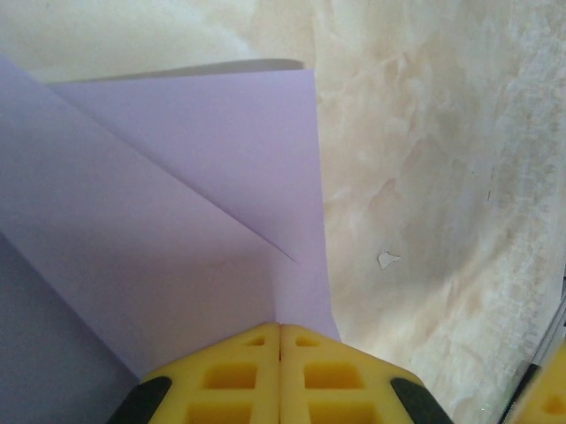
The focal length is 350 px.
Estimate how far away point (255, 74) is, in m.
0.080
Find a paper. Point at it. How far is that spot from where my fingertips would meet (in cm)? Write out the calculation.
Where the fingertips would meet: at (280, 341), depth ≈ 9.4 cm
Paper: at (165, 276), depth ≈ 7.1 cm
Ahead = object depth - fingertip depth = 7.1 - 9.4 = -2.3 cm
Right of the fingertips ≈ -2.3 cm
Down from the fingertips ≈ -2.2 cm
Total distance = √(ahead² + right² + down²) = √((-2.3)² + (-2.3)² + (-2.2)²) = 3.9 cm
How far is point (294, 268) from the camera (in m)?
0.096
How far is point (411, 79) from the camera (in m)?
0.127
